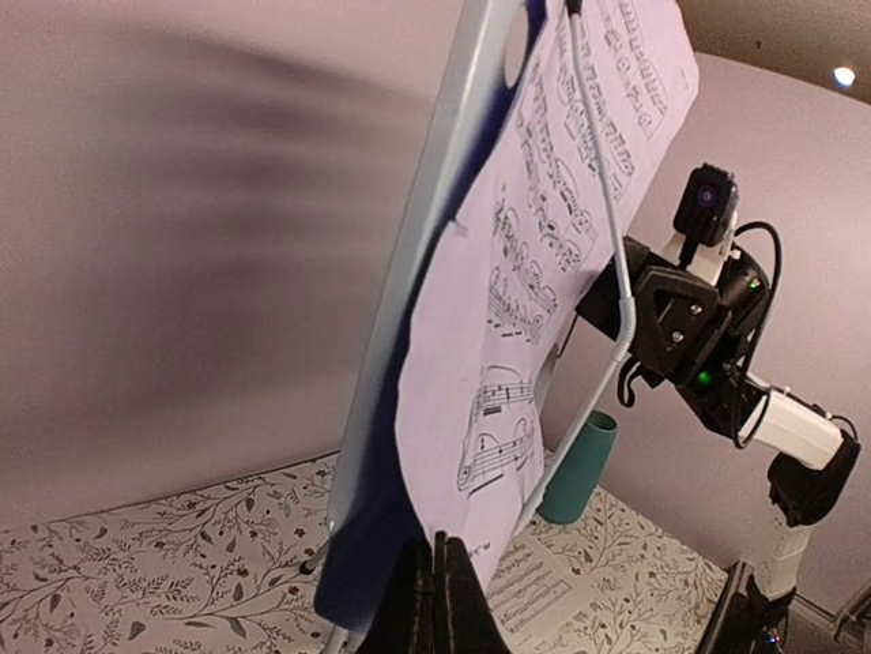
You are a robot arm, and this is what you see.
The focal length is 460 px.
> How far into the scene is the sheet-music page located at (457, 448), counting from the camera?
1: 53mm
2: 27mm
3: 103mm
3
> The sheet-music page located at (457, 448) sideways from the fingers: how far? (Unit: millimetres)
Right 6mm.
> Give the up/down error between the gripper's forward axis and the sheet-music page located at (457, 448), measured in the wrist camera view. (Unit: millimetres)
Up 16mm.
